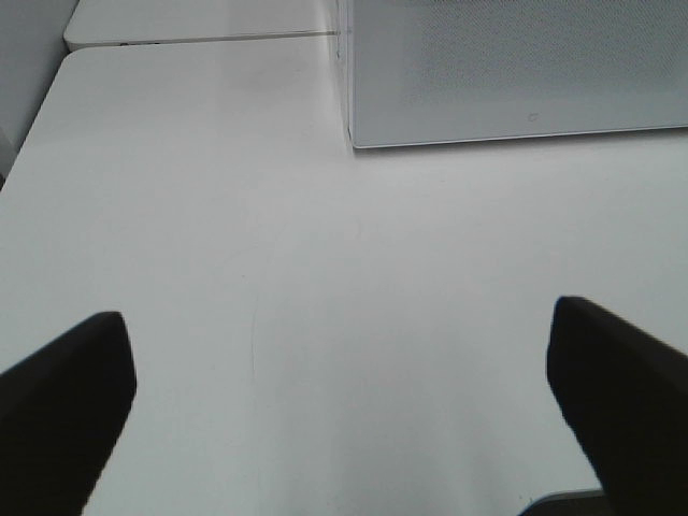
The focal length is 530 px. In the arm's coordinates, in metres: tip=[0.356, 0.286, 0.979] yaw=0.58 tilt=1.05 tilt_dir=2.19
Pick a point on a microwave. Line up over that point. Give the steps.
Microwave: pixel (435, 70)
Where the gripper would land: below the image
Gap right in the image ≈ 0.074 m
Gap up in the image ≈ 0.344 m
Image right, in the arm's axes = (cos(yaw), sin(yaw)) = (cos(0.58), sin(0.58)) = (0.836, 0.548)
Image up, in the arm's axes = (-sin(yaw), cos(yaw)) = (-0.548, 0.836)
Move = gap right × image right + gap up × image up = 0.074 × (0.836, 0.548) + 0.344 × (-0.548, 0.836) = (-0.127, 0.328) m
Target = tip + move = (0.356, 0.286) + (-0.127, 0.328) = (0.229, 0.614) m
Length of the move = √((-0.127)² + 0.328²) = 0.352 m
Lined up to begin with (within 0.02 m)? 0.352 ≥ 0.02, so no
